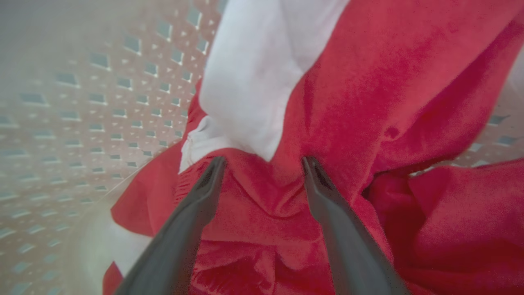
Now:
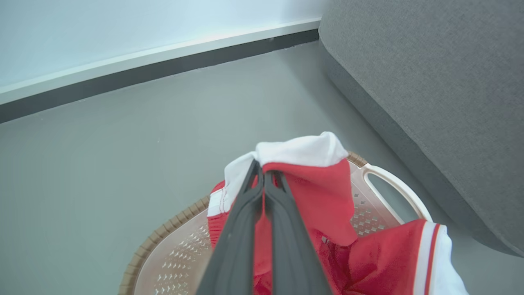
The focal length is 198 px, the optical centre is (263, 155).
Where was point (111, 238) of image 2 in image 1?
out of view
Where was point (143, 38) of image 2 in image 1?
out of view
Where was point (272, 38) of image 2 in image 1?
out of view
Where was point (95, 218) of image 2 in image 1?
out of view
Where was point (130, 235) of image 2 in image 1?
out of view
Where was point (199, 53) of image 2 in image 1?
out of view
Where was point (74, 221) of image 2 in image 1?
out of view
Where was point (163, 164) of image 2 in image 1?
out of view
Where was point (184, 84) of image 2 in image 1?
out of view
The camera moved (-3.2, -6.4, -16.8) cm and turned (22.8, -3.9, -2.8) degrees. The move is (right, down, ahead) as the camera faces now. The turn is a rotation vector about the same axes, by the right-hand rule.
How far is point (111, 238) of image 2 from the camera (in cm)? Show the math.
Same point in image 1: out of view, so can't triangulate
Estimated depth ≈ 29.1 cm
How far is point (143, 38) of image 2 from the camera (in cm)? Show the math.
Same point in image 1: out of view, so can't triangulate
Estimated depth ≈ 36.0 cm
